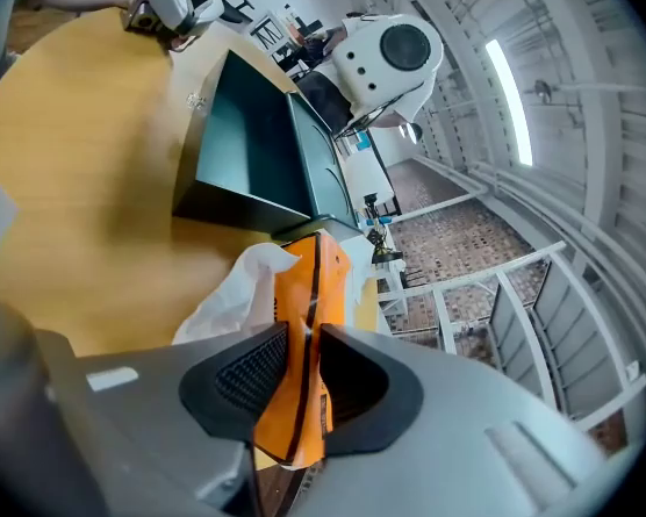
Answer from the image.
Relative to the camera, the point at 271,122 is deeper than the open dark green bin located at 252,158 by 0.031 meters.
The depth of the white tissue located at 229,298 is 0.116 meters.
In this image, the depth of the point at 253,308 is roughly 0.122 meters.
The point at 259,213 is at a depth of 0.135 meters.
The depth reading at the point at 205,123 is 0.084 meters.
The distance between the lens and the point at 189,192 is 0.088 meters.
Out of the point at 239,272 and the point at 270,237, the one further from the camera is the point at 270,237.
